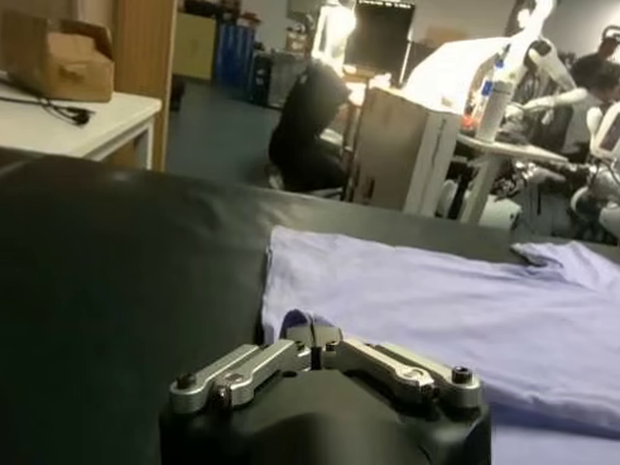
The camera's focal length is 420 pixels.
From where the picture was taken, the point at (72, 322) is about 0.282 m away.
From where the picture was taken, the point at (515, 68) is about 2.732 m away.
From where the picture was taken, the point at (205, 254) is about 0.399 m away.
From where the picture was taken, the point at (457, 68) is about 2.577 m away.
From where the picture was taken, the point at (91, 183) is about 0.495 m away.
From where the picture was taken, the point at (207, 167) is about 3.231 m away.
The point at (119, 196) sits 0.478 m from the camera.
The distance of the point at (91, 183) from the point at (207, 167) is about 2.824 m.
